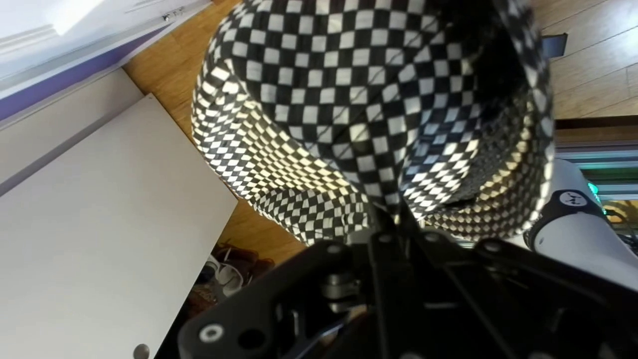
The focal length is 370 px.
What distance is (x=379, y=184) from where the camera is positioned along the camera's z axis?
13.6 centimetres

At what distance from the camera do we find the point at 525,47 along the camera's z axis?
0.110m

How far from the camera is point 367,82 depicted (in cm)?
12.6

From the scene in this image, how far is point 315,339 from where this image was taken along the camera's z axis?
0.374 feet

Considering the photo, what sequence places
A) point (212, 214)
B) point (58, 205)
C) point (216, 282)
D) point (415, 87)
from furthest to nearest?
point (216, 282), point (212, 214), point (58, 205), point (415, 87)

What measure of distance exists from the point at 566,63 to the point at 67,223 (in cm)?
186.5

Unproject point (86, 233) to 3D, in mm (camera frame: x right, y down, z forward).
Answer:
(-780, 168, 1212)

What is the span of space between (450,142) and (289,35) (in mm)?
75

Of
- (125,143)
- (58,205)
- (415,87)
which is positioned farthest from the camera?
(125,143)

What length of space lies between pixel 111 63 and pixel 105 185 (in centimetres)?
51.1

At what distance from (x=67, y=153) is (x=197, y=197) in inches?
24.23

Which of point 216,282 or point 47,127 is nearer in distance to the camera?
point 47,127

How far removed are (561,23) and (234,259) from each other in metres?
2.035

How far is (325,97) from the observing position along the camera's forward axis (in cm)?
13.1

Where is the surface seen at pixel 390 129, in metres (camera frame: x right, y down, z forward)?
(0.024, -0.019, 0.130)

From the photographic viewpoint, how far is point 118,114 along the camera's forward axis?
4.892 ft

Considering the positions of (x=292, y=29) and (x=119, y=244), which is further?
(x=119, y=244)

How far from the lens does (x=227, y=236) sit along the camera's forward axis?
223.2 cm

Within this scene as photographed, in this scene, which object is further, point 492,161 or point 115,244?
point 115,244

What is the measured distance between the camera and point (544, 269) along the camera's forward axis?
0.354 ft

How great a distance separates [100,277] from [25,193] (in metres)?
0.344

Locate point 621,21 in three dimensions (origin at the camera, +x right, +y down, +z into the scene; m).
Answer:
(1.066, -0.572, 1.302)

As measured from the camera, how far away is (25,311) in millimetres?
1003
